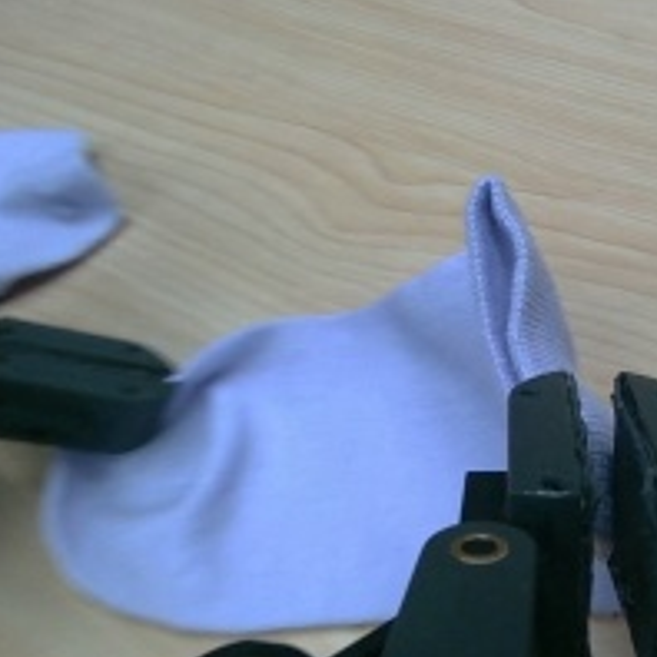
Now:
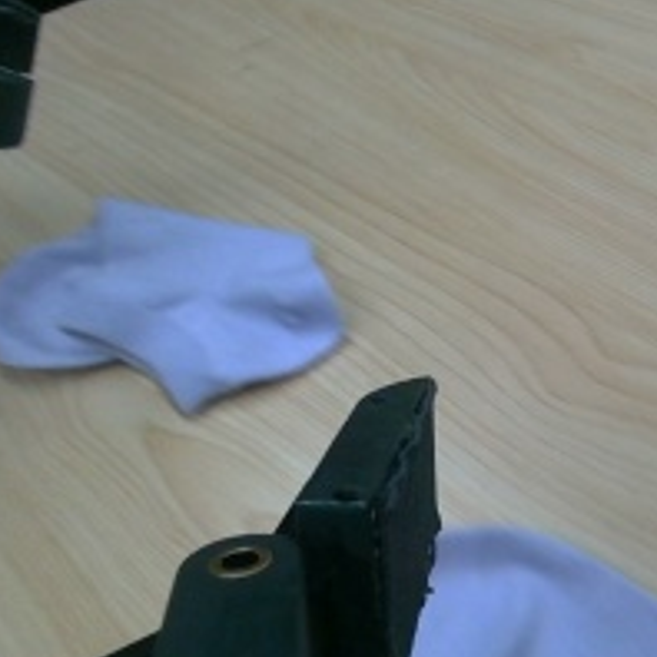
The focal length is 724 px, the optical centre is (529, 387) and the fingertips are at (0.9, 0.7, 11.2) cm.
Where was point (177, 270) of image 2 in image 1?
out of view
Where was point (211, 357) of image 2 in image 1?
out of view
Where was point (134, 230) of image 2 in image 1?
out of view
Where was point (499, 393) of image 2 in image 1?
[282, 238]
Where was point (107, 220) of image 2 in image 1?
out of view
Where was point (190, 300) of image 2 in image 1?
out of view
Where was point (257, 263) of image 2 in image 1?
[19, 163]
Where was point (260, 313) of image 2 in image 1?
[30, 211]
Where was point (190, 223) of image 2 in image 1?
out of view
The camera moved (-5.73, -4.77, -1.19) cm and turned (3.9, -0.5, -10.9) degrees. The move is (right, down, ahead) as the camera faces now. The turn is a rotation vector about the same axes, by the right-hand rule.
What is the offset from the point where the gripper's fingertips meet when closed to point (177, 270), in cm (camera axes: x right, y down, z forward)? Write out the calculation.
Same point in image 1: out of view, so can't triangulate
Depth: about 28.0 cm
Right of the camera = (x - centre x) * depth / focal length = (177 - 529) * 28.0 / 724 = -13.6 cm
Down from the camera = (y - centre y) * depth / focal length = (270 - 387) * 28.0 / 724 = -4.5 cm
Offset = (right, down, depth) - fingertips = (-13.6, -4.5, 28.0) - (0.9, 0.7, 11.2) = (-14.5, -5.2, 16.8) cm
Between the fingers? no
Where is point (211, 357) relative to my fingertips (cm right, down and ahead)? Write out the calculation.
Same point in image 1: out of view, so can't triangulate
Depth: about 25.2 cm
Right of the camera = (x - centre x) * depth / focal length = (211 - 529) * 25.2 / 724 = -11.1 cm
Down from the camera = (y - centre y) * depth / focal length = (357 - 387) * 25.2 / 724 = -1.0 cm
Offset = (right, down, depth) - fingertips = (-11.1, -1.0, 25.2) - (0.9, 0.7, 11.2) = (-12.0, -1.7, 14.0) cm
Between the fingers? no
